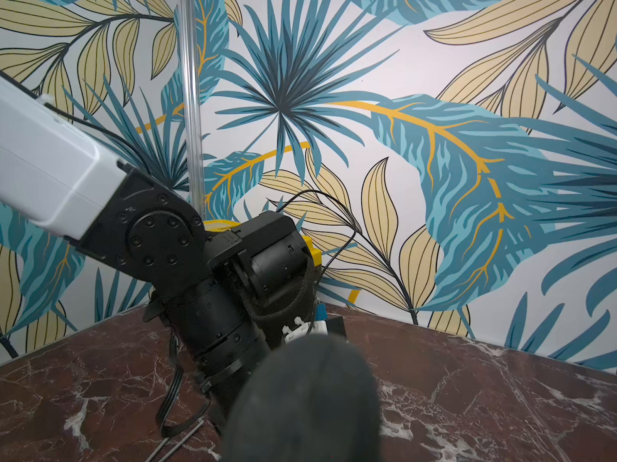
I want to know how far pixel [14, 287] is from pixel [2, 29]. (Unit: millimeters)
That's roughly 433 millimeters.
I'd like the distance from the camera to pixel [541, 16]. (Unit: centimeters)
Depth: 45.4 centimeters.
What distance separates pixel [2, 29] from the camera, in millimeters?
That's 427 millimeters.
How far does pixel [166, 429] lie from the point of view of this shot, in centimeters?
21.6 centimeters, roughly.
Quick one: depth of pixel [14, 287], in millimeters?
Around 477 millimeters.
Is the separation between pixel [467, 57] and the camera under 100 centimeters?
yep
